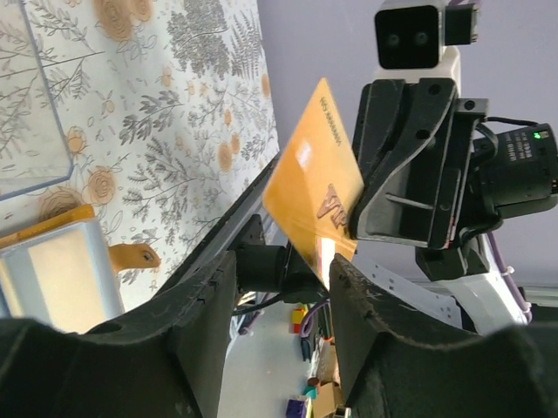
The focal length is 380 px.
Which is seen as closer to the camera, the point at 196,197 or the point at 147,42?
the point at 147,42

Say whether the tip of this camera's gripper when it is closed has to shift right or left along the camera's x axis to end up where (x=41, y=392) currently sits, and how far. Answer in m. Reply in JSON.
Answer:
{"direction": "left", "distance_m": 0.021}

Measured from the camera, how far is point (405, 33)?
0.239m

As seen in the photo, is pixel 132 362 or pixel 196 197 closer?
pixel 132 362

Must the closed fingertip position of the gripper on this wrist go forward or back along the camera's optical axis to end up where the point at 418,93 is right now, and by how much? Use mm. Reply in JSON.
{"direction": "forward", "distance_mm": 73}

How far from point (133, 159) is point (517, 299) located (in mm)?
447

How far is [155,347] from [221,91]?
18.45 inches

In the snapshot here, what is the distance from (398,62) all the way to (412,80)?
0.018 meters

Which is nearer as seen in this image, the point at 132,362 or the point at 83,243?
the point at 132,362

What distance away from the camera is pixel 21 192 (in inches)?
8.85

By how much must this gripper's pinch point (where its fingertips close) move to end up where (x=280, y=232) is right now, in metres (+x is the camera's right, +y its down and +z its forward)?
(0.002, 0.021, 0.517)

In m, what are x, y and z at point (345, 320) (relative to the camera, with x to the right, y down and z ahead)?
(0.015, 0.026, 0.086)

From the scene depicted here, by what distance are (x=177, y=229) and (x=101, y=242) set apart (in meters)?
0.134

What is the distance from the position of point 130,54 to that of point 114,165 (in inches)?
3.93

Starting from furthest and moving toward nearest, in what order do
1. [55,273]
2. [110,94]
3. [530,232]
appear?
[530,232]
[110,94]
[55,273]

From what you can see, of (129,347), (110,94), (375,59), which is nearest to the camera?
(129,347)

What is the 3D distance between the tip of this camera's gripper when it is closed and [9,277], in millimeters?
160

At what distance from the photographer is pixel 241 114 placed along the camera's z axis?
54.8 cm

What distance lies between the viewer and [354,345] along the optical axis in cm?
7.6

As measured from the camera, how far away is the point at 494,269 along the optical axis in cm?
38.5

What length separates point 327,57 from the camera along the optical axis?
65.0 centimetres

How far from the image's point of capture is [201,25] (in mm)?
441

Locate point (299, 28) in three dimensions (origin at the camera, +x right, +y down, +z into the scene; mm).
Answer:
(35, -308, 639)

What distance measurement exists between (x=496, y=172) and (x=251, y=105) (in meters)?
0.391

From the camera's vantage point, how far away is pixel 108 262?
0.840 feet

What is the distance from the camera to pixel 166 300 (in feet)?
0.309

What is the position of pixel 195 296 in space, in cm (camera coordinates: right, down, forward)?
(-2.1, 2.2, 9.6)
